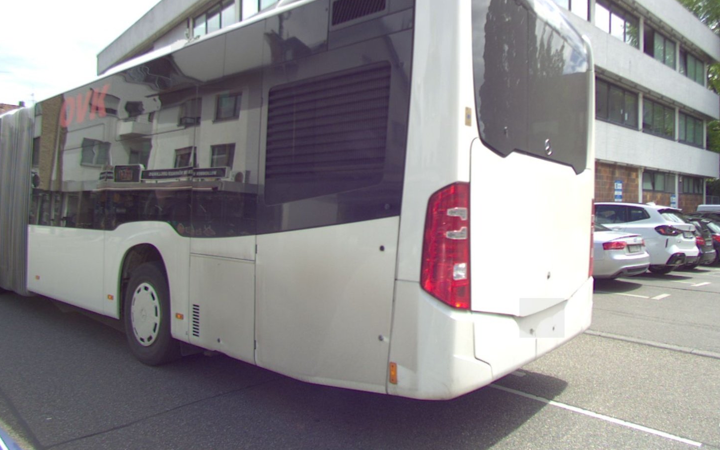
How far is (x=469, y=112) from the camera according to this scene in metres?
2.53

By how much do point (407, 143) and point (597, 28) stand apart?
114 centimetres

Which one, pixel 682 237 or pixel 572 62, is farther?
pixel 682 237

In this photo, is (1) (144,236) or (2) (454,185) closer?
(2) (454,185)

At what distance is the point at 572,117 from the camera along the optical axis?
7.03 feet

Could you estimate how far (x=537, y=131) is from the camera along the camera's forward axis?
222cm

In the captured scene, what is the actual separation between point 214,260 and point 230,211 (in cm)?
114

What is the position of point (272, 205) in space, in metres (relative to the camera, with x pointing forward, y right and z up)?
(4.10, -0.70, 0.16)

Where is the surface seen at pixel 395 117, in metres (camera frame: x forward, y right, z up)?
(2.84, 0.21, 0.60)

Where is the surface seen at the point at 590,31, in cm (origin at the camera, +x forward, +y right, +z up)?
(208, 102, 83)

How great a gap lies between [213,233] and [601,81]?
2.95 m

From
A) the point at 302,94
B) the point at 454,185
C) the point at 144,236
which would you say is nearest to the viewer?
the point at 454,185

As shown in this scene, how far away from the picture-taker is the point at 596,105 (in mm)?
2067

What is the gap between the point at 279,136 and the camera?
599 cm

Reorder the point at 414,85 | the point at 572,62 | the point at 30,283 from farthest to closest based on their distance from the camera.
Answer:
the point at 30,283 > the point at 414,85 > the point at 572,62

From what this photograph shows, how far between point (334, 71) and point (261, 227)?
3.87 ft

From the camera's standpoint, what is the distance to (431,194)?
8.49ft

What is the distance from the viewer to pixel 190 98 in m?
4.19

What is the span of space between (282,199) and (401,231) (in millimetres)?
2076

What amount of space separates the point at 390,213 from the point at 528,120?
2.89 feet

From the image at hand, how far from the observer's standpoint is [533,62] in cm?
221

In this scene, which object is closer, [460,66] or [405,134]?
[460,66]

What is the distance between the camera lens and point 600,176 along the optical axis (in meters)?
2.11
